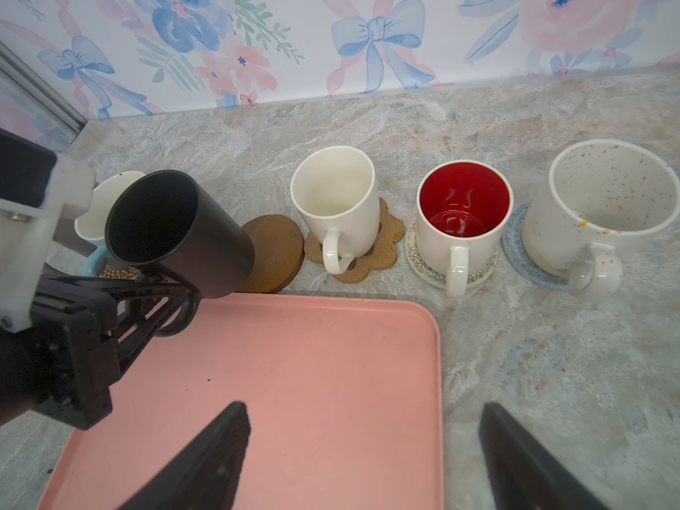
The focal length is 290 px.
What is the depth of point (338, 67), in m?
0.489
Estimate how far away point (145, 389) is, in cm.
31.9
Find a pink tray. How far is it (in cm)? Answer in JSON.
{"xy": [330, 365], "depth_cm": 29.5}
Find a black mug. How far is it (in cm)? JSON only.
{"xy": [171, 232], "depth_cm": 28.6}
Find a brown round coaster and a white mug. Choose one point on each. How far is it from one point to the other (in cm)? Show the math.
Brown round coaster: pixel (276, 236), depth ≈ 37.2 cm
White mug: pixel (607, 199), depth ≈ 27.4 cm
Offset across the image ≈ 34.9 cm
Depth offset = 37.2 - 27.4 = 9.8 cm
Straight-line distance = √(offset across the image² + depth offset²) = √(34.9² + 9.8²) = 36.2 cm
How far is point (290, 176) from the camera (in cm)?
43.4
